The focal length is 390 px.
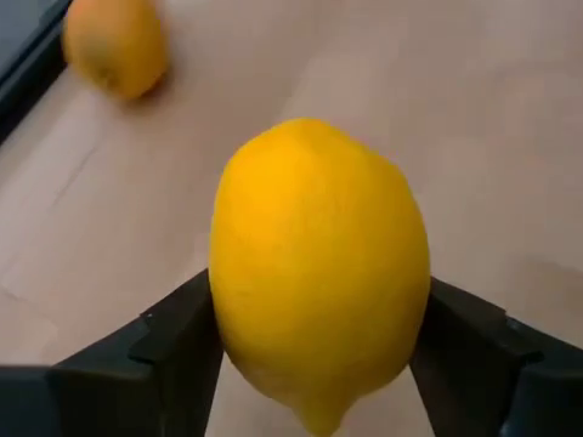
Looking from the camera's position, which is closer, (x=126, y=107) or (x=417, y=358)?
(x=417, y=358)

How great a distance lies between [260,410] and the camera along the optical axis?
0.551ft

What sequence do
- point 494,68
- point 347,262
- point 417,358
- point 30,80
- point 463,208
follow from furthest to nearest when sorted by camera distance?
point 30,80 → point 494,68 → point 463,208 → point 417,358 → point 347,262

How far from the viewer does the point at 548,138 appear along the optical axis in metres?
0.206

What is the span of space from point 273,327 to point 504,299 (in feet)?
0.475

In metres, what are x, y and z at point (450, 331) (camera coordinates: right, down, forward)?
(0.032, 0.023, 0.080)

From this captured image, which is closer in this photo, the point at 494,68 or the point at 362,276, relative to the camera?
the point at 362,276

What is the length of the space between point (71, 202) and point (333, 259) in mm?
200

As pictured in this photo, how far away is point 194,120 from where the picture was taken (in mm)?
232

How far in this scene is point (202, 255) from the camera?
199 mm

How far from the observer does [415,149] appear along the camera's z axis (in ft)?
0.691

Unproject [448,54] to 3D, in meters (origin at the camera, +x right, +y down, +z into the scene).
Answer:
(0.092, -0.096, 0.234)

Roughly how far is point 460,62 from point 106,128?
21.4 centimetres

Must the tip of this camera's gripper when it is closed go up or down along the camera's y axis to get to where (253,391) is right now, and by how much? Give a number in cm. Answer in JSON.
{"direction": "down", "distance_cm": 5.6}

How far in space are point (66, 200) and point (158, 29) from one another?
11.1 cm

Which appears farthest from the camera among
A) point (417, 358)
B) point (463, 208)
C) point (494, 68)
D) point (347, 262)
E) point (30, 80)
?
point (30, 80)

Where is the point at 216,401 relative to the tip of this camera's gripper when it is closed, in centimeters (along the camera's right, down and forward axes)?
(-3.9, 6.1, 6.2)

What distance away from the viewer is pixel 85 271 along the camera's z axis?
20.1 cm

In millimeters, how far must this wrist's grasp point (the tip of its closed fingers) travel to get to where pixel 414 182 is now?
116

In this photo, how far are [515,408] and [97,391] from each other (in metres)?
0.061

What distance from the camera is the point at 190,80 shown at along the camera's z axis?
0.803ft

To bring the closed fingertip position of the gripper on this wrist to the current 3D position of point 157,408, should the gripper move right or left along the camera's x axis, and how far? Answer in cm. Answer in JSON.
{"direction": "left", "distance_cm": 2.6}

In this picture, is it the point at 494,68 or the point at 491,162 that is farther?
the point at 494,68

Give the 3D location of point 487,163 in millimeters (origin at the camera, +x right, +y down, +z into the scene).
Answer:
(99, -28, 204)

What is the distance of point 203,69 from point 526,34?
0.635 feet

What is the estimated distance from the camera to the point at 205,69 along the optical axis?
0.247 metres

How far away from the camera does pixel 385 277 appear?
0.073 m
